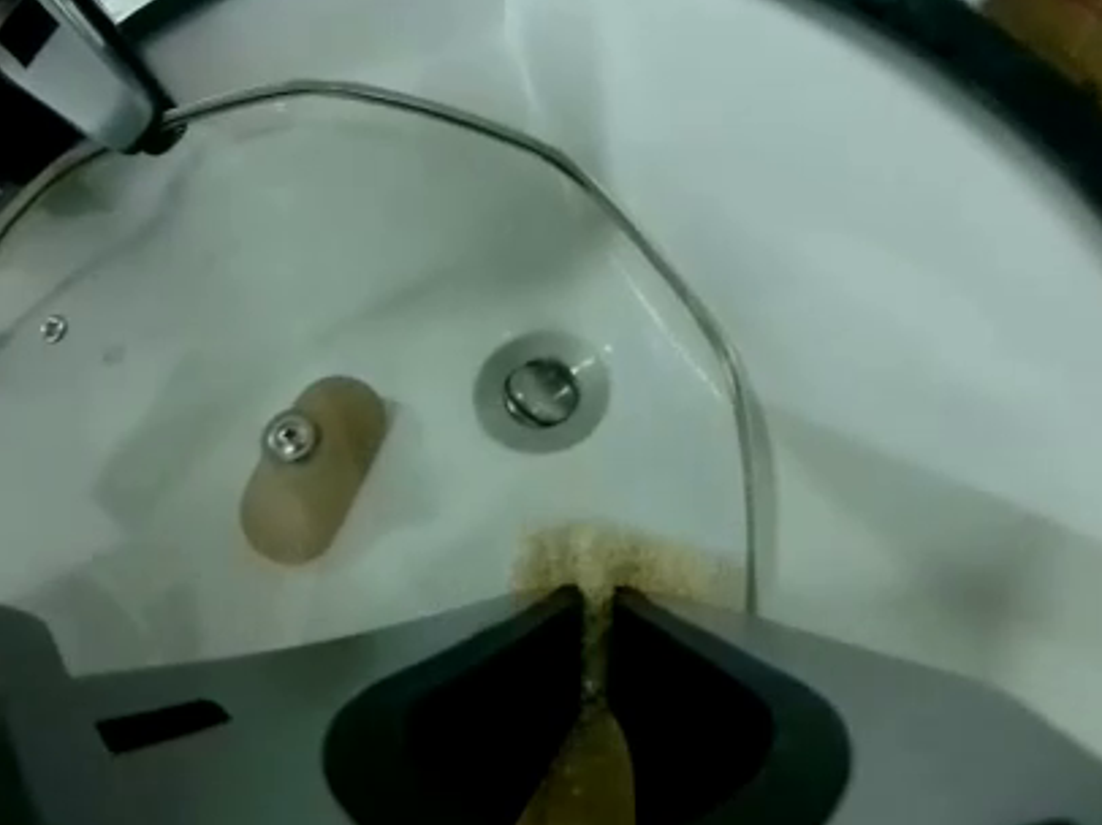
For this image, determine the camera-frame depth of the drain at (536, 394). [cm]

The drain at (536, 394) sits about 17.9 cm away.

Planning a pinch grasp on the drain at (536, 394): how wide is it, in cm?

6.0 cm

